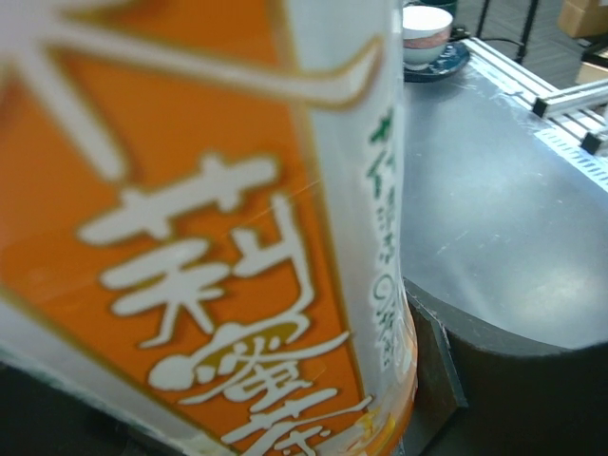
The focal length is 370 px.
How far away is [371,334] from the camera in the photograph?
0.250ft

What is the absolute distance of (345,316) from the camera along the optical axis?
70 mm

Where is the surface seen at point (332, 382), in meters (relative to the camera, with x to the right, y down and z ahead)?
(0.006, 0.031, 0.076)

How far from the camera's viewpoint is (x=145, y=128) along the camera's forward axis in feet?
0.155

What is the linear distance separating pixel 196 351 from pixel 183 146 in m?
0.034

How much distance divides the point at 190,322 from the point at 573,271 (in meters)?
0.513

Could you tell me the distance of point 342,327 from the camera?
2.79 inches

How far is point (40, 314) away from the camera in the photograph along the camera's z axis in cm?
5.2

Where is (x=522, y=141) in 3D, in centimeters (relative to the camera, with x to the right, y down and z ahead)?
(36.2, -14.8, 61.4)

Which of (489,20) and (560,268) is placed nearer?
(560,268)

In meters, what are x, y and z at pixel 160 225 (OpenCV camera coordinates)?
(-0.020, -0.001, 0.052)

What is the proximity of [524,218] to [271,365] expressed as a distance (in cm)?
53.4

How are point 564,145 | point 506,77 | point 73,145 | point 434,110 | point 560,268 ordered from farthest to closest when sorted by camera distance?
point 506,77 → point 434,110 → point 564,145 → point 560,268 → point 73,145

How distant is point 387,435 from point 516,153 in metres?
0.624

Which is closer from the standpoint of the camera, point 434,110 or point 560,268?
point 560,268

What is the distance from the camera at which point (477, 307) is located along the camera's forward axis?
1.389 feet

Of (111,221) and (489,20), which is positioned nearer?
(111,221)

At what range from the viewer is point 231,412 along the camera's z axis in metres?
0.073

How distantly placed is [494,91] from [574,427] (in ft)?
2.663

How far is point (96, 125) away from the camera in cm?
4.6

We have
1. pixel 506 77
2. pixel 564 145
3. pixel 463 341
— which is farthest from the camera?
pixel 506 77

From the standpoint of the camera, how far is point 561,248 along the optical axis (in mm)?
465

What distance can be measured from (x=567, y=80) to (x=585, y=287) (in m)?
2.308
